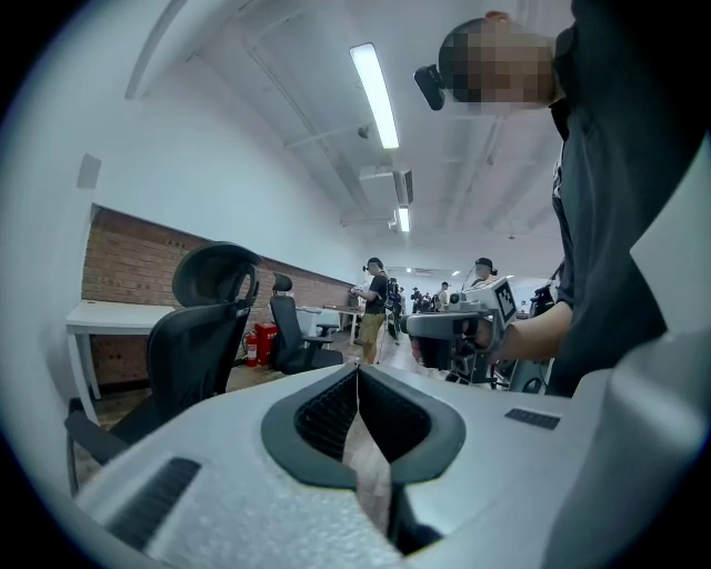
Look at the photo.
(1) Is the point at <473, 203> further away from the camera than the point at <213, 261>? Return a boolean.
Solution: true
(2) the depth at the red fire extinguisher seen at <251, 350>? If it isn't there, say 'unknown'.
Solution: The red fire extinguisher seen at <251, 350> sits about 166 centimetres away.
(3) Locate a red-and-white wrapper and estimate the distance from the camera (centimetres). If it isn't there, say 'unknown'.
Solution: unknown
